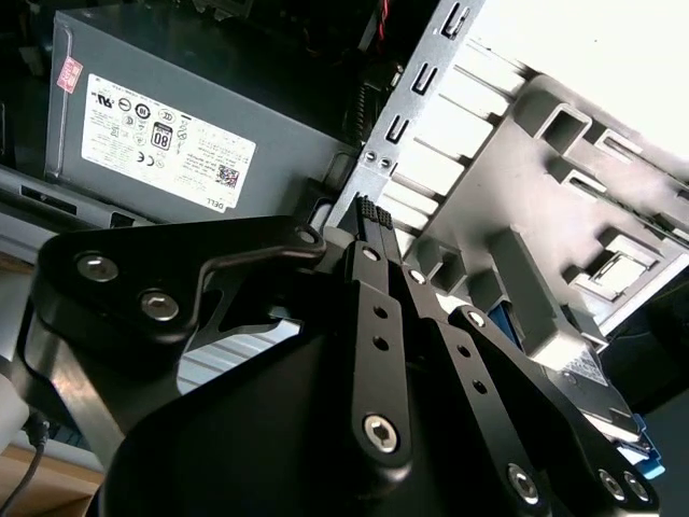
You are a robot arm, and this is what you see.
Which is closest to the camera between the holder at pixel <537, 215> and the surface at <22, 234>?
the surface at <22, 234>
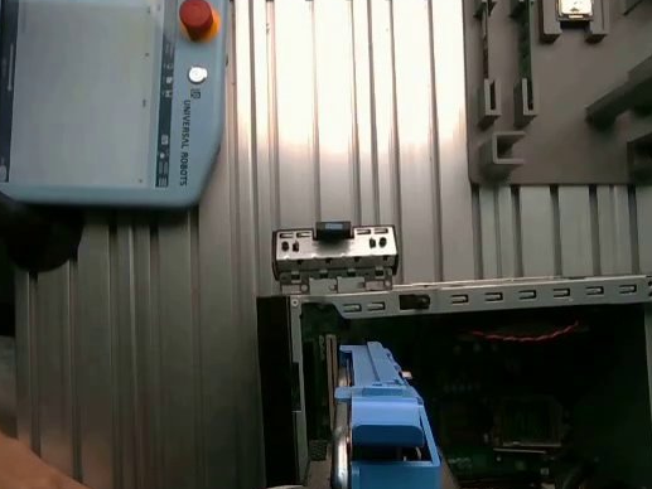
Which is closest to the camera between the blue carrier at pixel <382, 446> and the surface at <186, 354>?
the blue carrier at pixel <382, 446>
